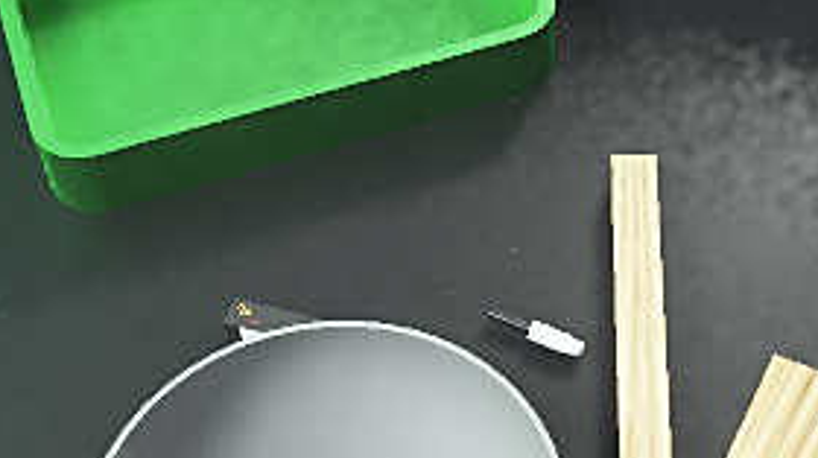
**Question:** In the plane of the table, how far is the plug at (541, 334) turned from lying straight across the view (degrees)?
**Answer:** 30 deg.

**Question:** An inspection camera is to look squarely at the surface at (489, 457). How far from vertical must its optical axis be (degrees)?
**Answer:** 40 deg.

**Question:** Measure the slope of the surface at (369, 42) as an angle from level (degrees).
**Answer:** 0 deg.

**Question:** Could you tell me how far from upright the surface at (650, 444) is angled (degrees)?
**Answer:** 90 deg.

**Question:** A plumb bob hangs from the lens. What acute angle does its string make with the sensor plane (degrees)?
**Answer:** 51 deg.

